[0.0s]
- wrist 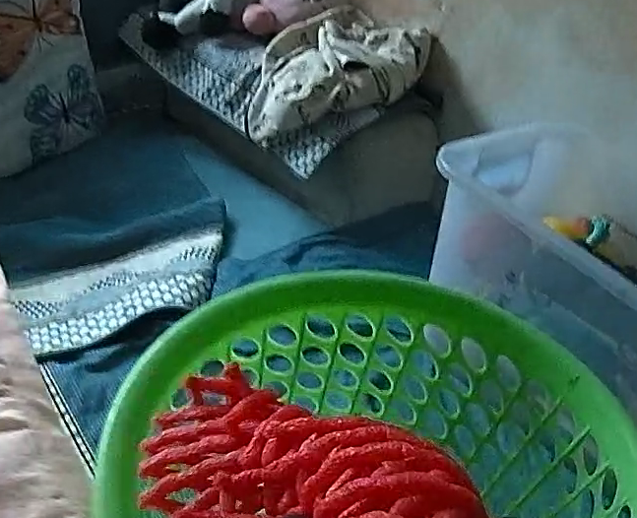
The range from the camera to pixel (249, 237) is 89.9 cm.
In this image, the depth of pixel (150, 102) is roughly 123.2 cm.
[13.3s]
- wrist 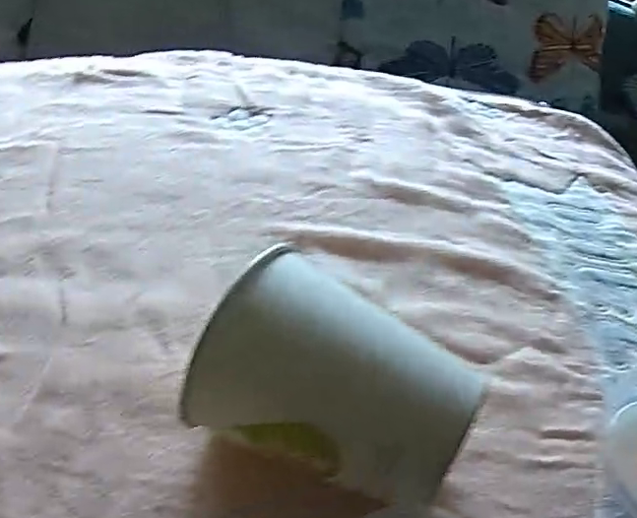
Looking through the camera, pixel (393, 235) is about 33.1 cm away.
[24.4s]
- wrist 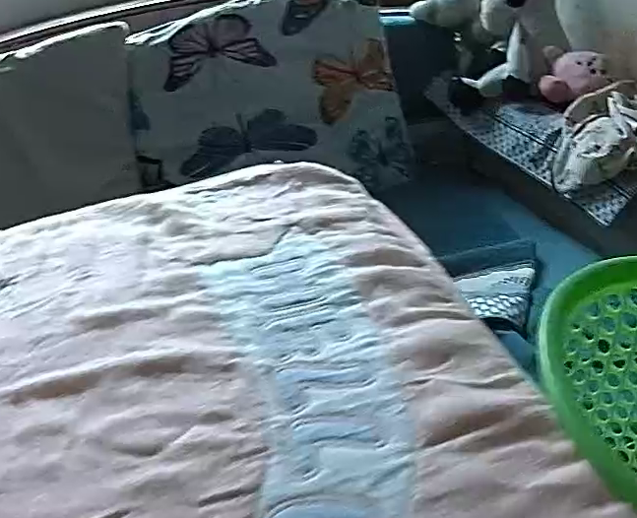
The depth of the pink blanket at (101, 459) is 29.2 cm.
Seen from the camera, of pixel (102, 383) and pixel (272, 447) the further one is pixel (102, 383).
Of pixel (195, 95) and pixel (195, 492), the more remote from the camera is pixel (195, 95).
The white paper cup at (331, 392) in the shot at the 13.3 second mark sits 17.4 cm from the camera.
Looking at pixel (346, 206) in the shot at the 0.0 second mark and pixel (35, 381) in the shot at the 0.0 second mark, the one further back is pixel (346, 206) in the shot at the 0.0 second mark.
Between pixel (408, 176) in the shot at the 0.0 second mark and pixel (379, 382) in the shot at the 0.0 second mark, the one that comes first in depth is pixel (379, 382) in the shot at the 0.0 second mark.
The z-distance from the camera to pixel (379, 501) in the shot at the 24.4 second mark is 25.9 cm.
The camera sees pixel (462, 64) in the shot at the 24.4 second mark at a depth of 140.2 cm.
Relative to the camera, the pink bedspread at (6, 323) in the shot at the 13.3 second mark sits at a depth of 24.8 cm.
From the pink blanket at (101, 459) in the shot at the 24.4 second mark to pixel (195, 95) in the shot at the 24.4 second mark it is 96.2 cm.
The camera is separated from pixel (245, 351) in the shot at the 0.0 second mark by 31.3 cm.
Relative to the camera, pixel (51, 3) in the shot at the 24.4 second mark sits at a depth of 166.9 cm.
